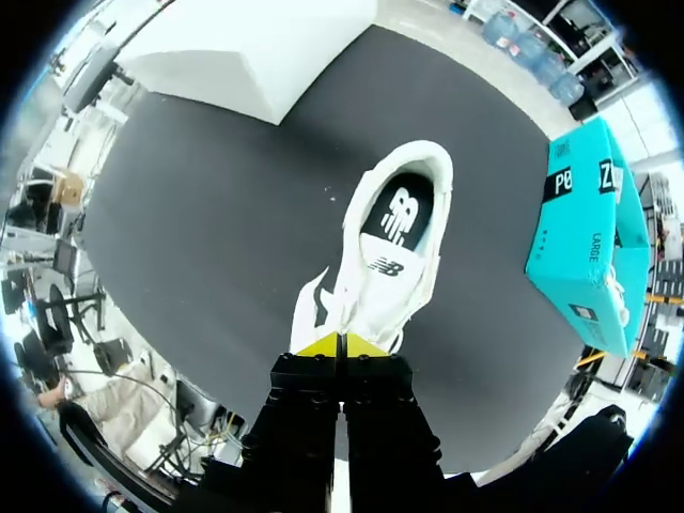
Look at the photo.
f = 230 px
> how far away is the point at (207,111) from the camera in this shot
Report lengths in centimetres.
~26cm
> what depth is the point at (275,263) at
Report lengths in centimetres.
~26cm
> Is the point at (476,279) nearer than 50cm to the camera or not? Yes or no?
yes
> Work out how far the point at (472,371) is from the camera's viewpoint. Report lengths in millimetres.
~261mm
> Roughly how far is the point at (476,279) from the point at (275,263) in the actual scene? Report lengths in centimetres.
~26cm
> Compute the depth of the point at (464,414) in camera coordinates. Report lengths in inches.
~10in
